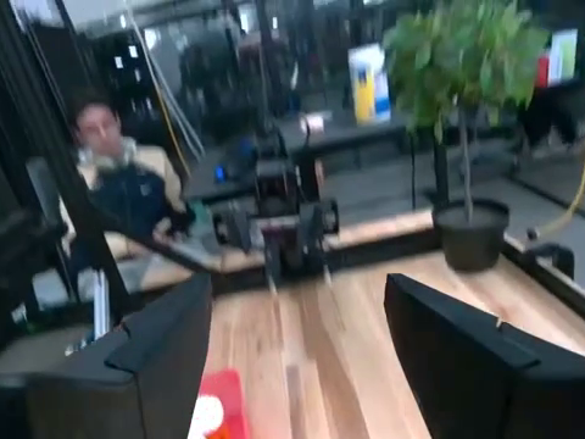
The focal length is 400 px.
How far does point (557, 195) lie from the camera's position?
262.7 centimetres

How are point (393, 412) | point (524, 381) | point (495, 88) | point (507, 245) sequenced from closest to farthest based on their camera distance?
point (524, 381) < point (393, 412) < point (495, 88) < point (507, 245)

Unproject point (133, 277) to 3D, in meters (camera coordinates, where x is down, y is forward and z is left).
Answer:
(0.133, 0.885, 0.367)

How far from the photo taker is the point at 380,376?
52.7 centimetres

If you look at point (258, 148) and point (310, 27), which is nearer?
point (258, 148)

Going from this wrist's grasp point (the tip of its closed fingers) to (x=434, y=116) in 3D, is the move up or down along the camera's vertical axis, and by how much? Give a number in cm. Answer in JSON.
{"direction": "up", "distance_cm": 17.8}

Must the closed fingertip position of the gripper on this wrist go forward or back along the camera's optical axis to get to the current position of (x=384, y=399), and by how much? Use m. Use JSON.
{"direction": "forward", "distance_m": 0.383}

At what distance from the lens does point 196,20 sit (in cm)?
314.9

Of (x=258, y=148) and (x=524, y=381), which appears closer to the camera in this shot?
(x=524, y=381)

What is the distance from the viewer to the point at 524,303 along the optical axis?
0.603m

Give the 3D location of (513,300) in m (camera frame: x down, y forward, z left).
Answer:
(0.122, 0.613, -0.332)

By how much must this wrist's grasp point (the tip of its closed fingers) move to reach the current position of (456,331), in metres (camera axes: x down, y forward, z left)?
(0.002, -0.036, -0.026)

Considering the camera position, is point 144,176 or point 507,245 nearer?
point 507,245

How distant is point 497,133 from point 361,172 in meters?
1.169

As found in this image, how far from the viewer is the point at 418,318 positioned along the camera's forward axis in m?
0.087

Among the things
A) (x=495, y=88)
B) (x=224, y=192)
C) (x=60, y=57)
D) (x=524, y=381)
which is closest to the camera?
(x=524, y=381)

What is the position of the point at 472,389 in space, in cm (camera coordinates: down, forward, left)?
(2.9, 7.0, -3.1)

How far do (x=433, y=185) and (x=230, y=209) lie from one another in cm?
279.2

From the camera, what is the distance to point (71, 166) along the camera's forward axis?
2.137 feet

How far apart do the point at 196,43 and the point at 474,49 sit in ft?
10.215

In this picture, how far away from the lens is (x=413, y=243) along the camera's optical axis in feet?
2.618

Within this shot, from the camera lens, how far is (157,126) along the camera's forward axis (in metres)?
2.901

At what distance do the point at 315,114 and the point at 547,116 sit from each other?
7.984 ft

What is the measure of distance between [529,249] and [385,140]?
620 millimetres

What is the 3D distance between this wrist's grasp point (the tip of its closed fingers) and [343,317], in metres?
0.567

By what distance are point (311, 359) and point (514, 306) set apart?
1.015 ft

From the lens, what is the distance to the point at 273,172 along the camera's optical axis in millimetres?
563
